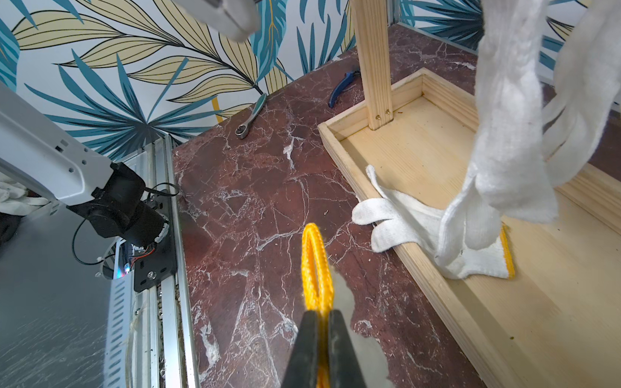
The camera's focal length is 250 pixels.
- the spot at (188, 64) vs the spot at (600, 204) farther: the spot at (188, 64)
- the spot at (478, 182) vs the ratchet wrench at (251, 116) farther: the ratchet wrench at (251, 116)
- the spot at (154, 112) vs the spot at (176, 319) farther: the spot at (154, 112)
- the spot at (407, 225) vs the spot at (425, 14) farther: the spot at (425, 14)
